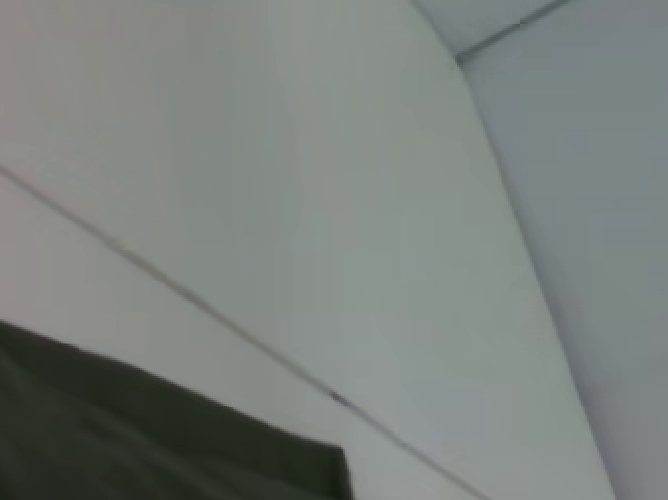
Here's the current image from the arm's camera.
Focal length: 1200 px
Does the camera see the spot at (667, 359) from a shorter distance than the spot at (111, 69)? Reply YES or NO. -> NO
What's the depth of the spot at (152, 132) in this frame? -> 492 millimeters
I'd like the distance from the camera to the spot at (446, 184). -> 924 millimeters
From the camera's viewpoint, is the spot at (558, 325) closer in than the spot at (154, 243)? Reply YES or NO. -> NO
